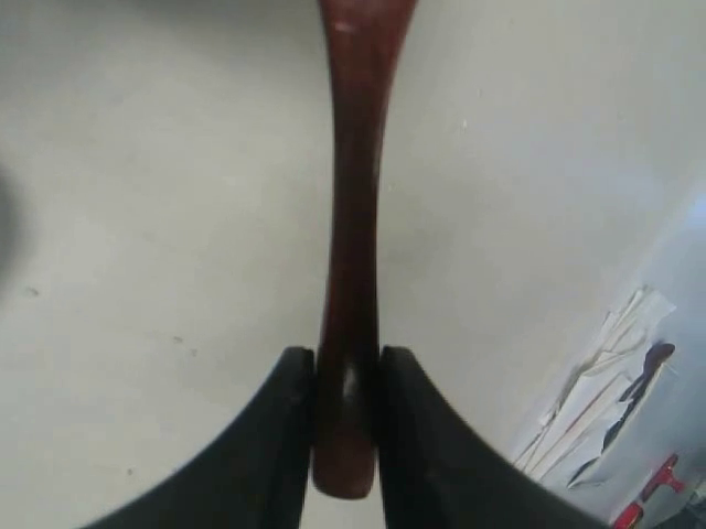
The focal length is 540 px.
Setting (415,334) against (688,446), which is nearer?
(415,334)

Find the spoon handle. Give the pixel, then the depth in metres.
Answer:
[354, 209], 0.106 metres

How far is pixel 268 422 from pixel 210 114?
4.57 inches

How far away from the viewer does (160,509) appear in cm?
6.2

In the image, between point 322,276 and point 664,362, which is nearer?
point 322,276

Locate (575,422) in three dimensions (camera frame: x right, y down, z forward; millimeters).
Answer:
(245, 198, 600)

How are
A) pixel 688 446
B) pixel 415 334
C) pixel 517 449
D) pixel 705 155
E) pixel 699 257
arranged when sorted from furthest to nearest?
pixel 688 446, pixel 699 257, pixel 517 449, pixel 705 155, pixel 415 334

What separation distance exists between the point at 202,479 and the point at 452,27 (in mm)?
201

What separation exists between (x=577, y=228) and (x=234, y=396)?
0.269 metres

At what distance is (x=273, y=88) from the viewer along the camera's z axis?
0.599 ft

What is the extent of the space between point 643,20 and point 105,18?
29.3 cm

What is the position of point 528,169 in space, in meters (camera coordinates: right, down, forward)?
(0.100, -0.042, 0.309)

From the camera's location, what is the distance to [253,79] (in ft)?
0.579

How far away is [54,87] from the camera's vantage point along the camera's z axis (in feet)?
0.467

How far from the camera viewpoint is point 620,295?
0.520m

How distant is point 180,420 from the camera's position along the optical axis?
226 mm

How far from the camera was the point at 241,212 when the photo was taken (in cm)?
19.7

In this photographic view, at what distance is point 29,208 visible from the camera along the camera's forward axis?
15.2cm
